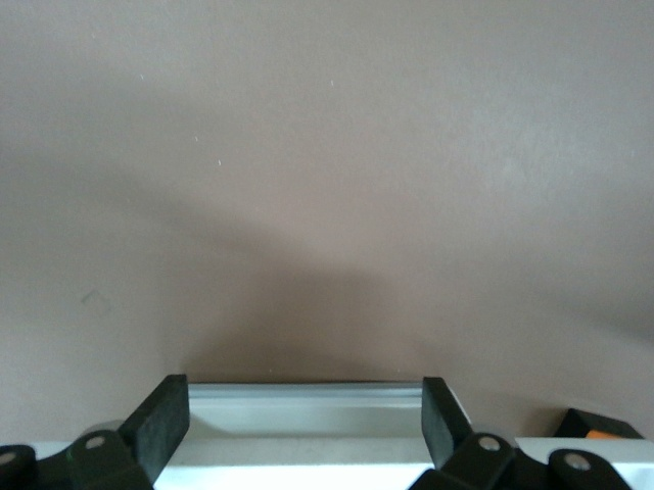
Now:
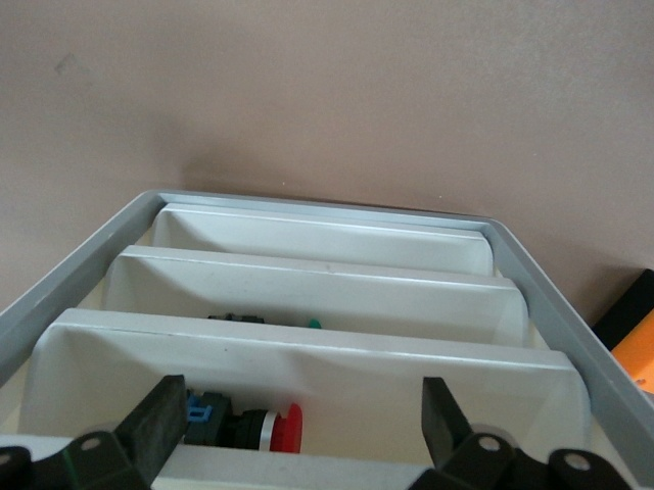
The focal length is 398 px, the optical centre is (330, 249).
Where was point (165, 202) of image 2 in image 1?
hidden
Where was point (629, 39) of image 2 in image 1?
[515, 256]
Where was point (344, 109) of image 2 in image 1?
[315, 314]
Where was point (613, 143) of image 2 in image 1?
[522, 321]
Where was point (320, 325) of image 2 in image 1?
out of view
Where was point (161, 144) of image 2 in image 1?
[167, 348]
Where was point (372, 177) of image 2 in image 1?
[342, 359]
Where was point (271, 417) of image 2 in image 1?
out of view
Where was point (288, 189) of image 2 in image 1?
[274, 374]
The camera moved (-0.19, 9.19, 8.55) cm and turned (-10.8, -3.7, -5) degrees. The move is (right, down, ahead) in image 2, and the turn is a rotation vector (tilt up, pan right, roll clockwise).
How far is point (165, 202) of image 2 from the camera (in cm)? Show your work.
Match in image 1: hidden, so can't triangulate
Depth by eye ≈ 30.9 cm
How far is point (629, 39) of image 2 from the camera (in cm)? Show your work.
Match in image 1: (515, 256)
Lens distortion: small
Corrected for the turn = (515, 256) rotated by (10.8, 3.7, 5) degrees = (552, 197)
Shift in y = 197 − 39 = 158 px
Pixels from centre = 197 − 249 = -52 px
Depth = (focal length × move down − pixels from centre × move ahead) ÷ shift = (398 × 9.19 − (-52) × 8.55) ÷ 158 = (3657.62 − (-444.6)) ÷ 158 = 4102.22 ÷ 158 = 26.0 cm
